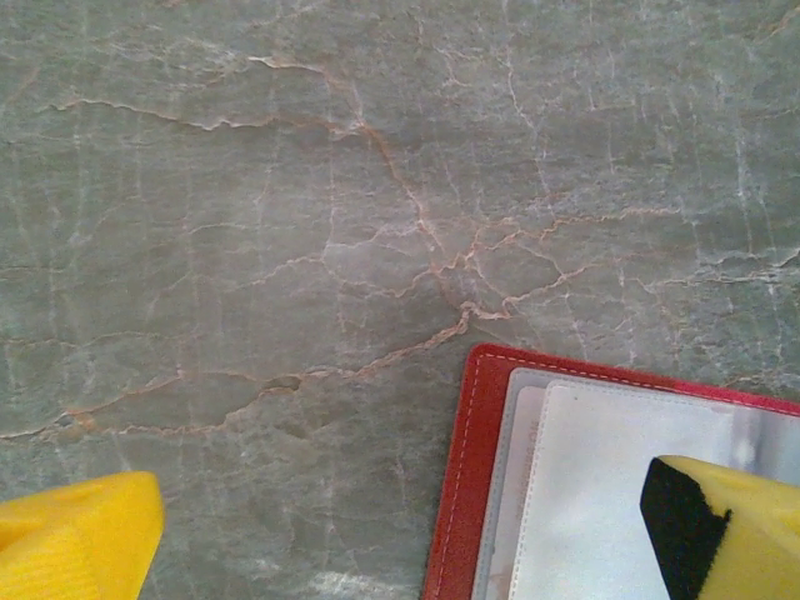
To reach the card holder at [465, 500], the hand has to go right.
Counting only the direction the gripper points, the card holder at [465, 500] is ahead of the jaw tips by 3.4 cm.
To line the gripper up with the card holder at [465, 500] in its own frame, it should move 1.9 cm right and 4.2 cm down.
